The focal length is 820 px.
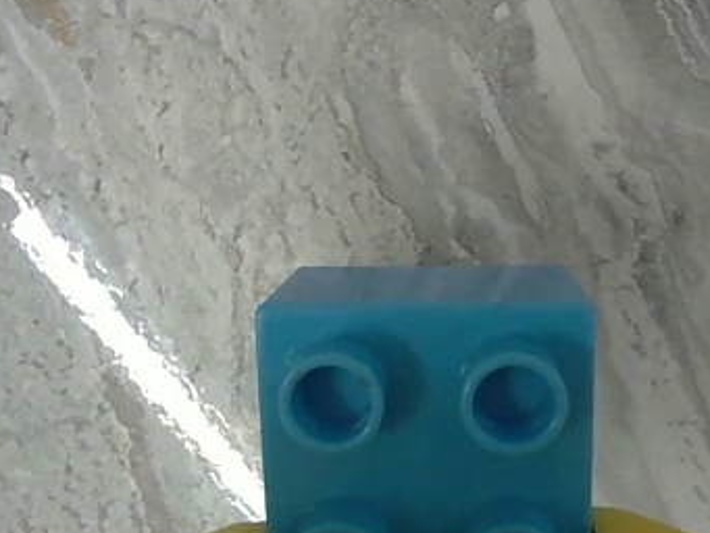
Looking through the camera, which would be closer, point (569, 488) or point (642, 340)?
point (569, 488)

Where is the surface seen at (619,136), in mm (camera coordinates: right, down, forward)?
(43, -21, 130)

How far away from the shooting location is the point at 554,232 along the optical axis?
13.4 centimetres

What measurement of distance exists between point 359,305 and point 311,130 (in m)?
0.066

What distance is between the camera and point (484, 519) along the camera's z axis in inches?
2.99

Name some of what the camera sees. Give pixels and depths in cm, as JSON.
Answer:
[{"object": "light blue lego brick", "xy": [425, 398], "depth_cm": 7.7}]

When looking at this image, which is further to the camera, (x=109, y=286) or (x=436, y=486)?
(x=109, y=286)

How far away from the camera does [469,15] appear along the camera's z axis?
0.131 m

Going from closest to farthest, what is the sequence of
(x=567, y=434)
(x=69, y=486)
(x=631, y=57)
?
(x=567, y=434) < (x=631, y=57) < (x=69, y=486)

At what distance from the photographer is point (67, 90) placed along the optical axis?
143 mm

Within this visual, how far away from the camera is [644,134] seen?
130 mm

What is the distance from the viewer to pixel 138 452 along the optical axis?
150 millimetres

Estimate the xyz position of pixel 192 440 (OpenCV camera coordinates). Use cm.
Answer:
(-2.9, 3.1, 14.8)

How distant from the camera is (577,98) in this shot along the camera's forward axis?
0.130 meters

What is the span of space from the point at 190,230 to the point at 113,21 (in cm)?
3.7

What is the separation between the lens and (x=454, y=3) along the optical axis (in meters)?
0.131

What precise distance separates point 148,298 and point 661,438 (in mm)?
92

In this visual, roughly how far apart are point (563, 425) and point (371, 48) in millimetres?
79
